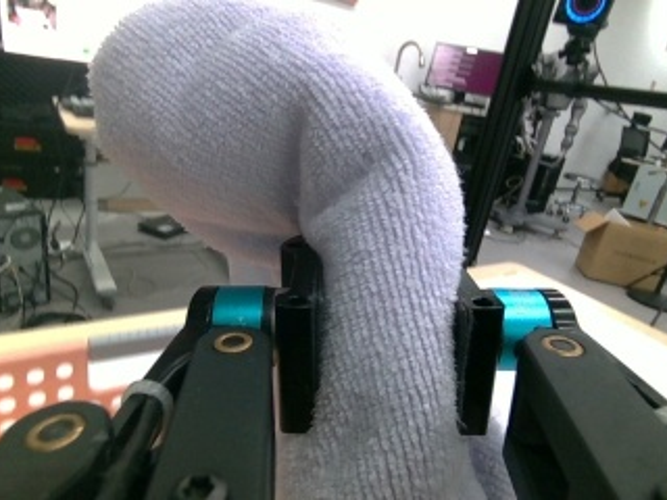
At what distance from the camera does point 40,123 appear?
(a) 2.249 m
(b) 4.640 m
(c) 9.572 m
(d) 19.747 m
a
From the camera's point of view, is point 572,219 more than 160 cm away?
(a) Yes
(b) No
a
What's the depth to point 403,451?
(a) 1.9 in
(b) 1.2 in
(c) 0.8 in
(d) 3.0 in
d
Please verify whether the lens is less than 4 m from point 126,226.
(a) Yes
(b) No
a
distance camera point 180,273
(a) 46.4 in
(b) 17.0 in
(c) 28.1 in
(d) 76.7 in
d
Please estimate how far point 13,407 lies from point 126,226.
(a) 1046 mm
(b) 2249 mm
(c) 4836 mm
b
